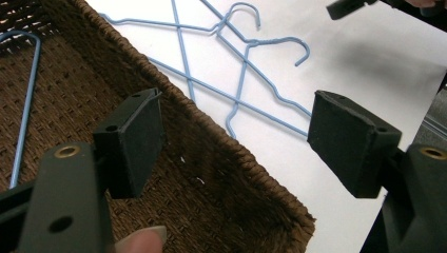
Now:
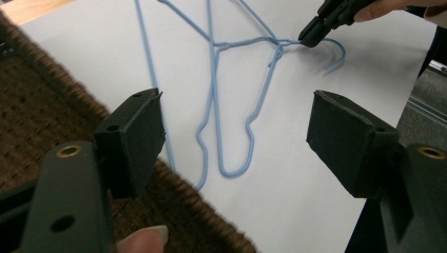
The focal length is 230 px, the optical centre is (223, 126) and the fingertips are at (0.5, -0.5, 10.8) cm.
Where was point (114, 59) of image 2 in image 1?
[150, 46]
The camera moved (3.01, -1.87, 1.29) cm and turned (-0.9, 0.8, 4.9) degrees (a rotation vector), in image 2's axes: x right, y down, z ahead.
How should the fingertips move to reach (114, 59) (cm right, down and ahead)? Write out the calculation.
In image 1: (150, 46)
Lens distortion: small
Without the rotation = (150, 46) rotated by (0.9, -0.8, -4.9) degrees = (139, 48)
Parallax in x = 139 - 114 = 25 px
Pixels from centre = 139 - 223 = -84 px
Depth = (focal length * move right - pixels from centre * move ahead) / parallax = (230 * 3.01 - (-84) * 1.29) / 25 = (692.3 - (-108.36)) / 25 = 800.66 / 25 = 32.0 cm
Right of the camera ≈ -15.3 cm
Down from the camera ≈ -9.4 cm
Offset = (right, down, depth) - fingertips = (-15.3, -9.4, 32.0) - (0.5, -0.5, 10.8) = (-15.8, -8.9, 21.2) cm
Between the fingers? no
